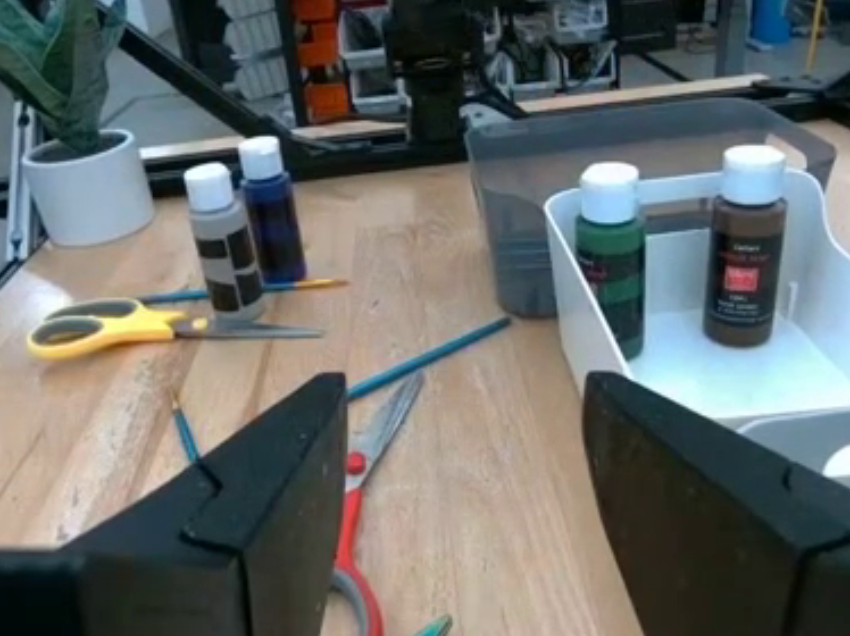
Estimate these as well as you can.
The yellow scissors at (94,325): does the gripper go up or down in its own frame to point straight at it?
down
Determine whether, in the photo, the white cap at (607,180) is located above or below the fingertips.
above
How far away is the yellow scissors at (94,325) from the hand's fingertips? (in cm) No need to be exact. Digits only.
40
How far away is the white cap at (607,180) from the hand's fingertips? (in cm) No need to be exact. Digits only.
26
